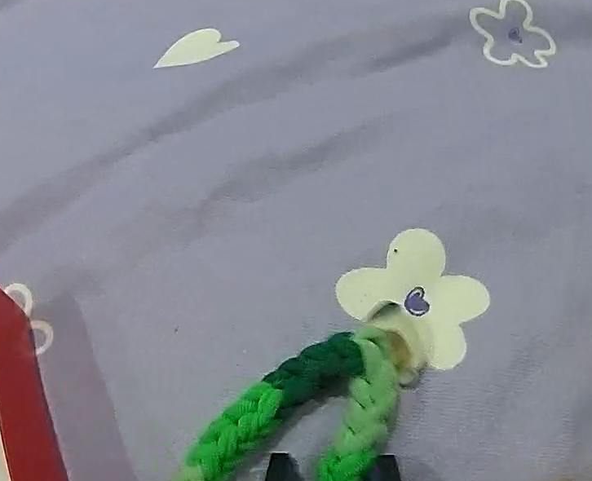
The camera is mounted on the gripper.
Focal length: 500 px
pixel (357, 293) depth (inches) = 5.6
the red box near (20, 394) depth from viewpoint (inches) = 5.0
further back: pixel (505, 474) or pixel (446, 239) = pixel (446, 239)
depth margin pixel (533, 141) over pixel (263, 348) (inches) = 1.2
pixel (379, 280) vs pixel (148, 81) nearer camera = pixel (379, 280)
